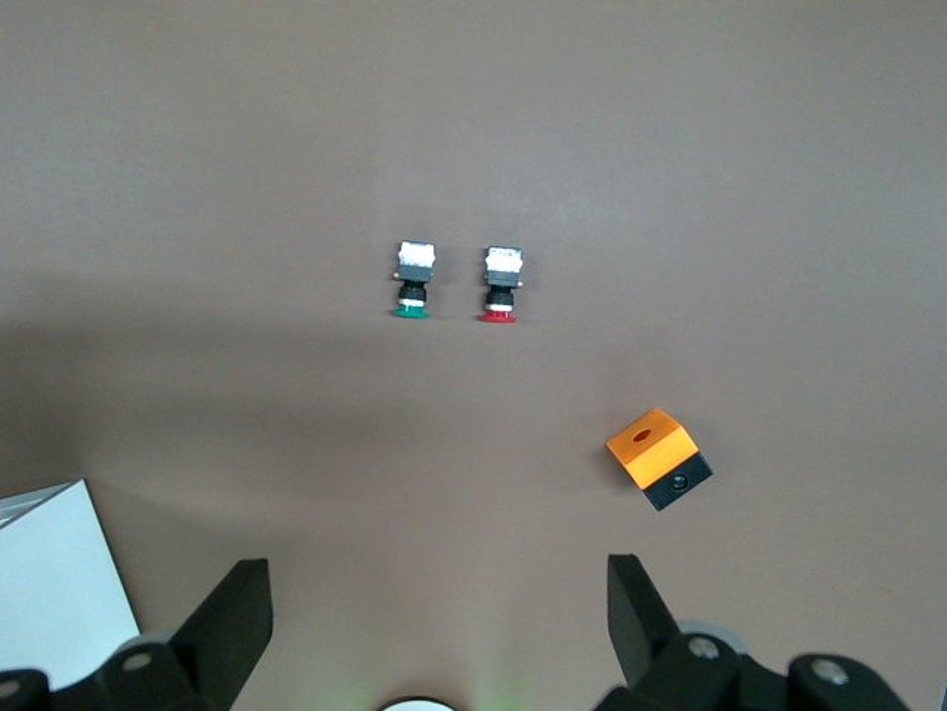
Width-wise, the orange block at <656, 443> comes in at 7.1 cm.
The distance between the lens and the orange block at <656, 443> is 58.9 cm.
